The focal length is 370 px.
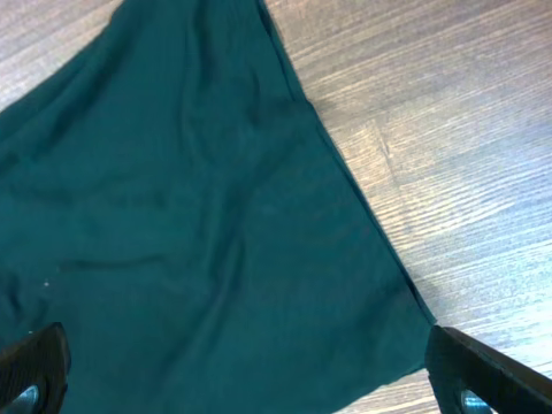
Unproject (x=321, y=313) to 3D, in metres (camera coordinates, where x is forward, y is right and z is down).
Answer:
(0.304, 0.036, 0.086)

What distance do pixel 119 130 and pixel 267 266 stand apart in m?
0.173

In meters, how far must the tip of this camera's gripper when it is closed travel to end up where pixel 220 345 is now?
0.240

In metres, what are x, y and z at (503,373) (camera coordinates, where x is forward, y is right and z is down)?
(0.071, 0.042, 0.031)

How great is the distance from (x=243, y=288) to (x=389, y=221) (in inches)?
5.09

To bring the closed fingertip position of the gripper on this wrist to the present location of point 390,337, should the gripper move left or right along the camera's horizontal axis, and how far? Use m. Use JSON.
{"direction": "right", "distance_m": 0.094}

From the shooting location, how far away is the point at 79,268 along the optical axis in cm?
33.0

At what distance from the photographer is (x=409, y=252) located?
0.295 m

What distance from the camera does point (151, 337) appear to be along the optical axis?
12.78 inches

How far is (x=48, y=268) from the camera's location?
13.12 inches

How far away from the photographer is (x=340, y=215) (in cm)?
29.8

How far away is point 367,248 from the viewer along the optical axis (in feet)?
0.974

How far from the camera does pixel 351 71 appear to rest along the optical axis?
0.292 meters

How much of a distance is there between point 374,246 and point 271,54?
172 mm

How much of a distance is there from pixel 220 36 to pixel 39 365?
283 millimetres

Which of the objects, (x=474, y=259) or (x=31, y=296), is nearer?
(x=474, y=259)

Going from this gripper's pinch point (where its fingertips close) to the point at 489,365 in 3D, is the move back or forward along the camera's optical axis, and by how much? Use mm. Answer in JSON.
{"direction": "back", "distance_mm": 20}

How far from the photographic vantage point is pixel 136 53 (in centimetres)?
30.9

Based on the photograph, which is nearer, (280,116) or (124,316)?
(280,116)

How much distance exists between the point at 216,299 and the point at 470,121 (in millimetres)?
243

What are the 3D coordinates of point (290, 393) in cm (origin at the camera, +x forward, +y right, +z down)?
(31.0, 1.2, 15.5)

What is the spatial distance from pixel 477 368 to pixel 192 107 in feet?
0.919

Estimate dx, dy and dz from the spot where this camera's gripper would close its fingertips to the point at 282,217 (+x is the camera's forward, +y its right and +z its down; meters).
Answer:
(0.209, 0.010, -0.026)

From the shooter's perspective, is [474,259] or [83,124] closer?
[474,259]

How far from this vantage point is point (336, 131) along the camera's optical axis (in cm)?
29.6
